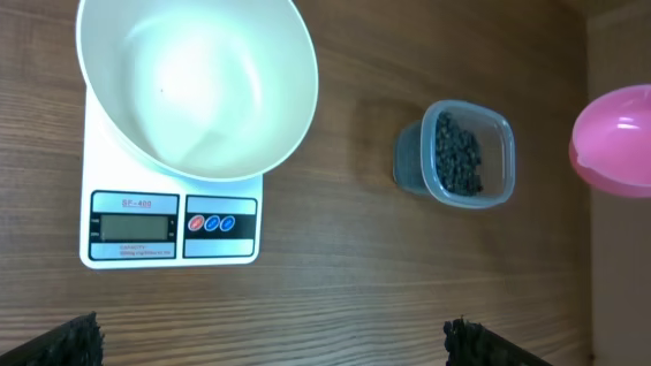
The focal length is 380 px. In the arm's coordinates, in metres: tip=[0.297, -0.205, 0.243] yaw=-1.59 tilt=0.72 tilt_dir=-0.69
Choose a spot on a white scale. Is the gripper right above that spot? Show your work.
White scale: at (163, 219)
Going straight down, the gripper lands at: (137, 267)
Error right in the image ~ 0.015 m
Error up in the image ~ 0.041 m
Image right, in the arm's axes = (cos(yaw), sin(yaw)) = (cos(-1.59), sin(-1.59)) = (-0.019, -1.000)
Image up, in the arm's axes = (-sin(yaw), cos(yaw)) = (1.000, -0.019)
Move = error right * image right + error up * image up = 0.015 * (-0.019, -1.000) + 0.041 * (1.000, -0.019) = (0.041, -0.016) m
Goal = tip + move = (0.297, -0.205) + (0.041, -0.016) = (0.338, -0.221) m
Distance to move = sqrt(0.041**2 + (-0.016)**2) = 0.044 m
Lined up (within 0.02 m)? 0.044 >= 0.02, so no
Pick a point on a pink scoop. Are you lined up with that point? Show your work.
Pink scoop: at (611, 136)
Going straight down, the gripper lands at: (137, 267)
Error right in the image ~ 0.264 m
Error up in the image ~ 0.097 m
Image right, in the arm's axes = (cos(yaw), sin(yaw)) = (cos(-1.59), sin(-1.59)) = (-0.019, -1.000)
Image up, in the arm's axes = (-sin(yaw), cos(yaw)) = (1.000, -0.019)
Move = error right * image right + error up * image up = 0.264 * (-0.019, -1.000) + 0.097 * (1.000, -0.019) = (0.092, -0.266) m
Goal = tip + move = (0.297, -0.205) + (0.092, -0.266) = (0.389, -0.471) m
Distance to move = sqrt(0.092**2 + (-0.266)**2) = 0.281 m
Lined up (within 0.02 m)? 0.281 >= 0.02, so no
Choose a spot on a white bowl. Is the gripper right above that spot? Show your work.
White bowl: at (198, 67)
Going straight down, the gripper lands at: (137, 267)
Error right in the image ~ 0.035 m
Error up in the image ~ 0.168 m
Image right, in the arm's axes = (cos(yaw), sin(yaw)) = (cos(-1.59), sin(-1.59)) = (-0.019, -1.000)
Image up, in the arm's axes = (-sin(yaw), cos(yaw)) = (1.000, -0.019)
Move = error right * image right + error up * image up = 0.035 * (-0.019, -1.000) + 0.168 * (1.000, -0.019) = (0.167, -0.038) m
Goal = tip + move = (0.297, -0.205) + (0.167, -0.038) = (0.464, -0.243) m
Distance to move = sqrt(0.167**2 + (-0.038)**2) = 0.171 m
Lined up (within 0.02 m)? 0.171 >= 0.02, so no
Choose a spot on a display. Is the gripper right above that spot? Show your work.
Display: at (125, 228)
Going straight down, the gripper lands at: (137, 267)
Error right in the image ~ -0.014 m
Error up in the image ~ 0.033 m
Image right, in the arm's axes = (cos(yaw), sin(yaw)) = (cos(-1.59), sin(-1.59)) = (-0.019, -1.000)
Image up, in the arm's axes = (-sin(yaw), cos(yaw)) = (1.000, -0.019)
Move = error right * image right + error up * image up = -0.014 * (-0.019, -1.000) + 0.033 * (1.000, -0.019) = (0.033, 0.013) m
Goal = tip + move = (0.297, -0.205) + (0.033, 0.013) = (0.330, -0.192) m
Distance to move = sqrt(0.033**2 + 0.013**2) = 0.035 m
Lined up (within 0.02 m)? 0.035 >= 0.02, so no
